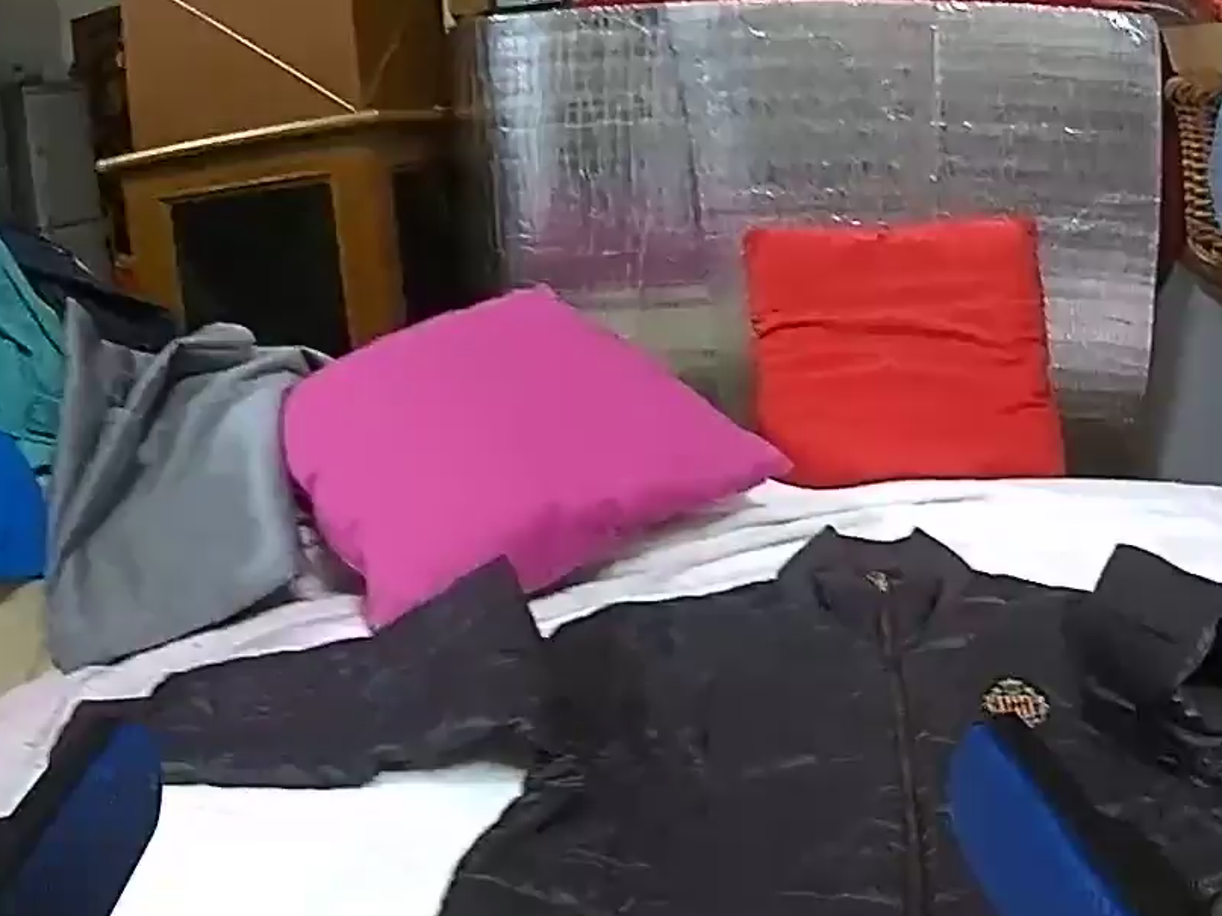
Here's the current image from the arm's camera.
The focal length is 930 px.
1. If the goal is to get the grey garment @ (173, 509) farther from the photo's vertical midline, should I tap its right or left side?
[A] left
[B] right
[B]
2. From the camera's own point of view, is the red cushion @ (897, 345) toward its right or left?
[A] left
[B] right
[B]
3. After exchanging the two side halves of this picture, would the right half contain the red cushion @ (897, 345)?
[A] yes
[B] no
[B]
